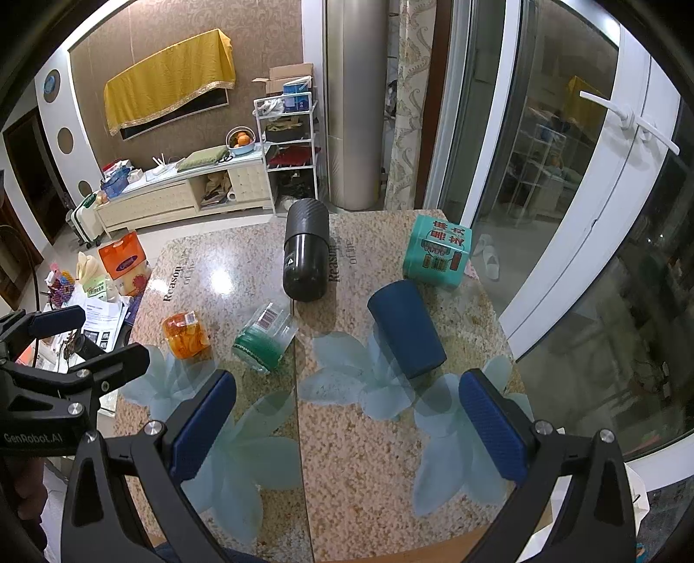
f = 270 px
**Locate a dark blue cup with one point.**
[405, 326]

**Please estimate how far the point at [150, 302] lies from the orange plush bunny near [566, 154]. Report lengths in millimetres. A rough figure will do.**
Not visible.

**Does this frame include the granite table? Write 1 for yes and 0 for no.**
1

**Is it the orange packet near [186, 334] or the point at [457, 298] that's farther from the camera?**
The point at [457, 298].

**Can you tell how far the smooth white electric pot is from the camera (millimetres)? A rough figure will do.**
Not visible.

